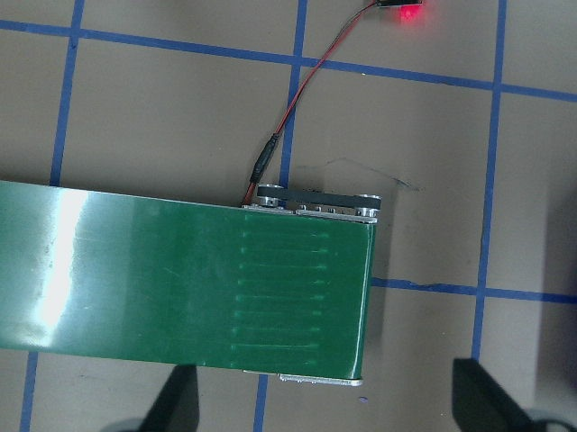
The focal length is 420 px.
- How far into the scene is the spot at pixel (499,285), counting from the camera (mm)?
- 477 mm
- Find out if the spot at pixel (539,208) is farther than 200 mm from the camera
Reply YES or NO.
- YES
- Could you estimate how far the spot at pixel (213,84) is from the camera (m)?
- 0.46 m
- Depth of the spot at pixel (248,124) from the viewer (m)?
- 0.46 m
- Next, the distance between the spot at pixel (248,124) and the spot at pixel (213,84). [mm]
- 59 mm
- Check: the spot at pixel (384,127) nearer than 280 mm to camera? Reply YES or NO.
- NO
